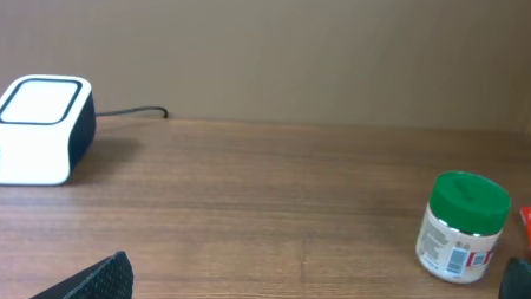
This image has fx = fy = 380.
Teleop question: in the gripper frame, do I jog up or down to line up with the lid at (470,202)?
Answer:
down
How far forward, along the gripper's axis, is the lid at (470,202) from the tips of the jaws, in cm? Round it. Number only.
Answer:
21
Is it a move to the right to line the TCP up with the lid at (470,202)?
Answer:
yes
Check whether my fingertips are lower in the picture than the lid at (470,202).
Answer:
yes
